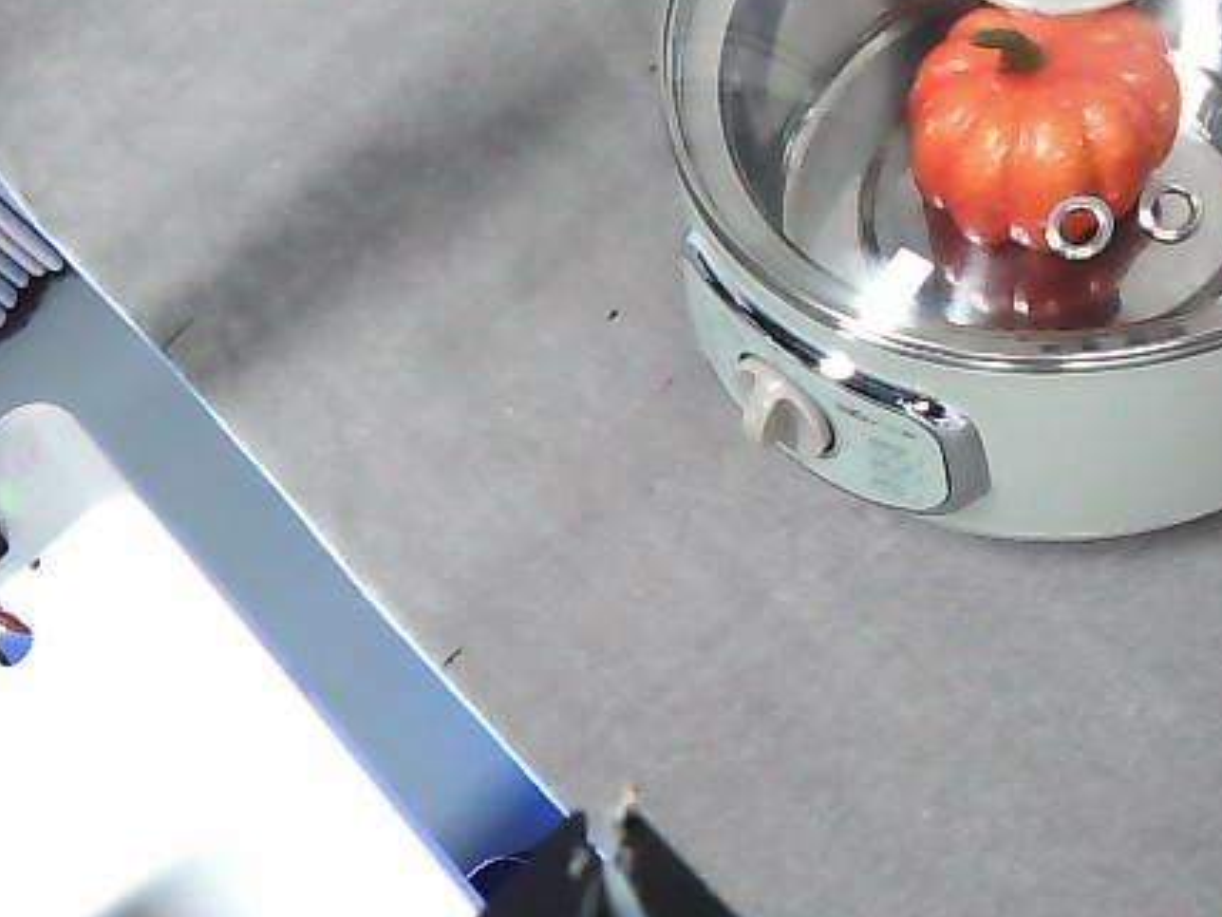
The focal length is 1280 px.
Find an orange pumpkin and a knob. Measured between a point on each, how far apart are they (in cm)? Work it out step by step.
Orange pumpkin: at (1041, 109), depth ≈ 38.8 cm
Knob: at (787, 417), depth ≈ 39.4 cm
Difference in the image plane ≈ 11.8 cm
Depth difference = 39.4 - 38.8 = 0.6 cm
Total distance = √(difference in the image plane² + depth difference²) = √(11.8² + 0.6²) = 11.8 cm
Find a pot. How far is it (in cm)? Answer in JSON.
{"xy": [1135, 388], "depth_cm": 33.1}
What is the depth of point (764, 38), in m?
0.435
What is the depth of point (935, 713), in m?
0.439
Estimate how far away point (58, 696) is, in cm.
53.2
